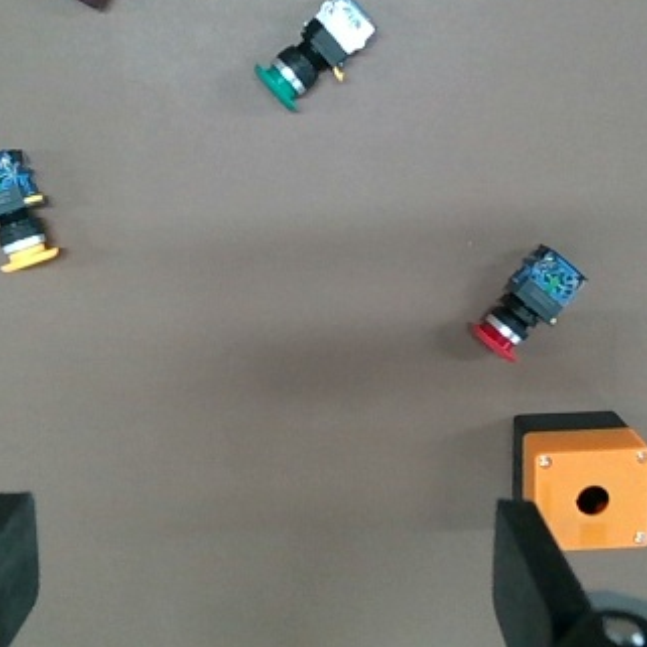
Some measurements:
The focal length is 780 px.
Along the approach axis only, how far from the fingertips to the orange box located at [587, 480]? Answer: 12.9 in forward.
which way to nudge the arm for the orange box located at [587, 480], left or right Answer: From what I can see, right.
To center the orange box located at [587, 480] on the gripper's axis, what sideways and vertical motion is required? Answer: Move the gripper 7.3 in right and 5.6 in down.
